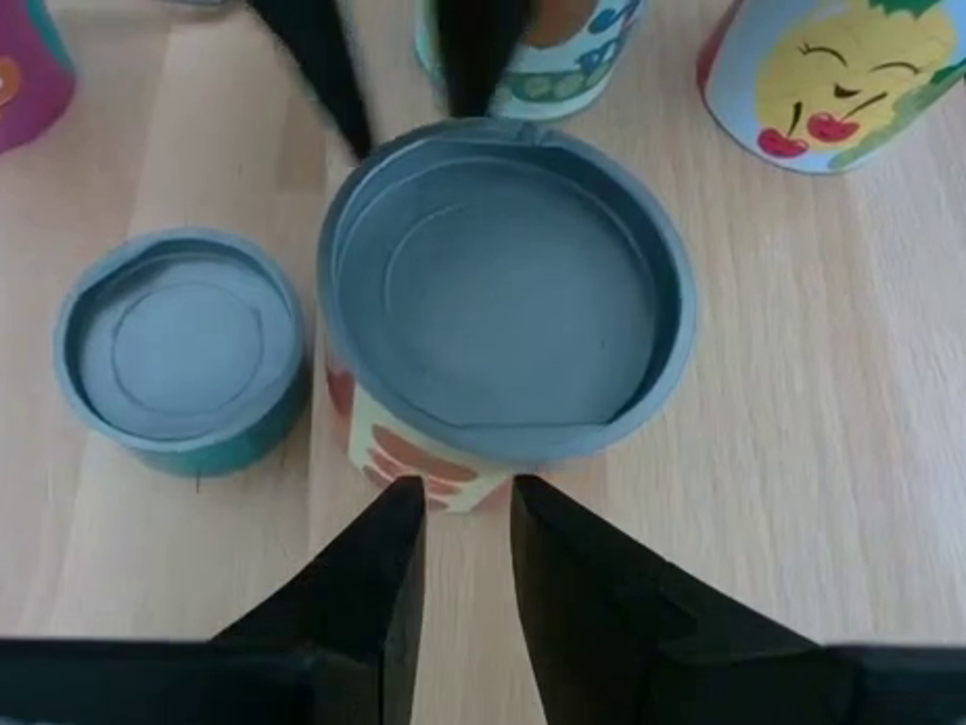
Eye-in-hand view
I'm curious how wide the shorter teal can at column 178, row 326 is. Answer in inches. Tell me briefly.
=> The shorter teal can at column 178, row 326 measures 2.5 inches across.
